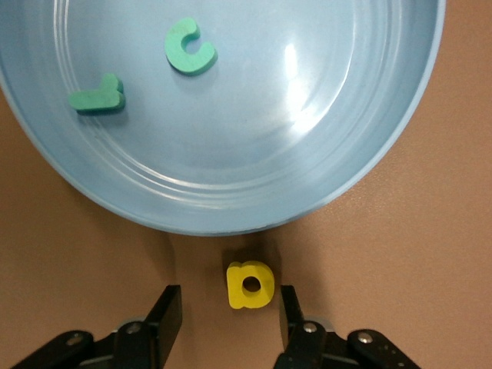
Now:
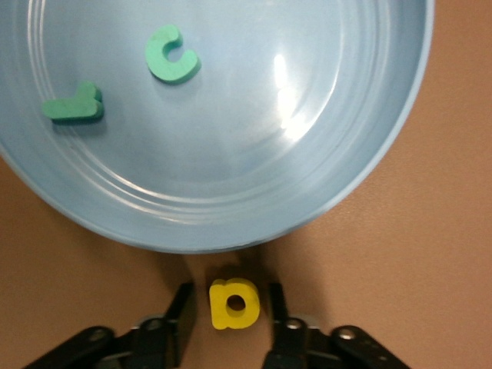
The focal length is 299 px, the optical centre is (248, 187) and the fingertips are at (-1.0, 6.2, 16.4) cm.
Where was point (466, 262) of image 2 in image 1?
[474, 246]
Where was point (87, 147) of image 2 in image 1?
[110, 137]
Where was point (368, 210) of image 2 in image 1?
[379, 195]
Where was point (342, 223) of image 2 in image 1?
[353, 208]
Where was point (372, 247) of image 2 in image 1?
[382, 232]
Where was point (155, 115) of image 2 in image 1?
[174, 105]
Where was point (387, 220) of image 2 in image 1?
[397, 205]
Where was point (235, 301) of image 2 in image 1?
[250, 283]
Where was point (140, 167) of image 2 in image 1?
[160, 155]
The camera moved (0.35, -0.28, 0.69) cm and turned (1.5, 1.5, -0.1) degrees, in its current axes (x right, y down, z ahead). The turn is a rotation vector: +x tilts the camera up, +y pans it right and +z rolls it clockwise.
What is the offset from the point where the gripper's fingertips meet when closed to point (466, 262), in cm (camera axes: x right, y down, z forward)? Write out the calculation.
Match in image 1: (474, 246)
Lens distortion: small
Without the rotation = (474, 246) rotated by (-1.5, -1.5, 0.1) degrees = (463, 253)
Parallax in y = 253 - 262 = -9 px, too small to triangulate
Depth: about 15.0 cm
Right of the camera: about 11.1 cm
Down from the camera: about 3.8 cm
Offset = (right, down, depth) - fingertips = (11.1, 3.8, 15.0) - (-1.0, 6.2, 16.4) = (12.1, -2.4, -1.4) cm
Between the fingers? no
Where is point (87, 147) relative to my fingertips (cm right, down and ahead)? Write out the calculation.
Match in image 1: (110, 137)
Lens distortion: small
Without the rotation = (110, 137) rotated by (-1.5, -1.5, 0.1) degrees = (101, 144)
Parallax in x = 101 - 87 = 14 px
Pixels from centre = 101 - 248 = -147 px
Depth = (focal length * move right - pixels from centre * move ahead) / parallax = (299 * 0.35 - (-147) * 0.69) / 14 = (104.65 - (-101.43)) / 14 = 206.08 / 14 = 14.7 cm
Right of the camera = (x - centre x) * depth / focal length = (87 - 248) * 14.7 / 299 = -7.9 cm
Down from the camera = (y - centre y) * depth / focal length = (147 - 187) * 14.7 / 299 = -2.0 cm
Offset = (right, down, depth) - fingertips = (-7.9, -2.0, 14.7) - (-1.0, 6.2, 16.4) = (-6.9, -8.2, -1.7) cm
Between the fingers? no
